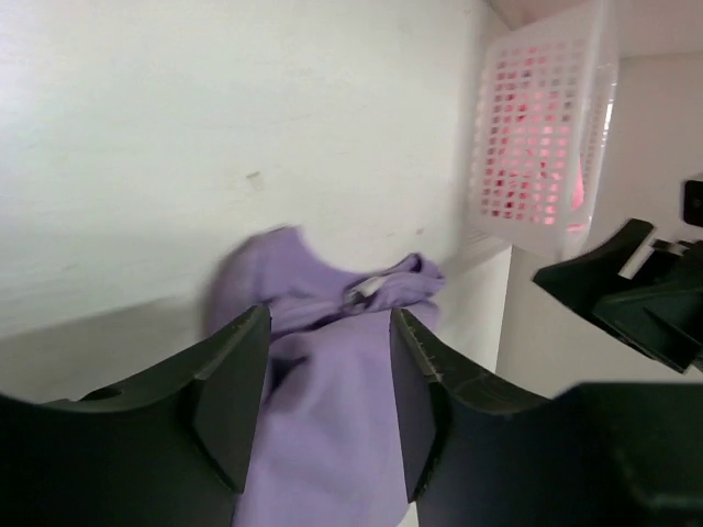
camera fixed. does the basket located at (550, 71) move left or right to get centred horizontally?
Left
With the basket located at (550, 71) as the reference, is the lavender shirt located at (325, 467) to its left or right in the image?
Left
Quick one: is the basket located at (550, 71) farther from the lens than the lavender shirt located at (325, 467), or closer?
Farther
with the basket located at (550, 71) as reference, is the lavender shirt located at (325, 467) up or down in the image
Down
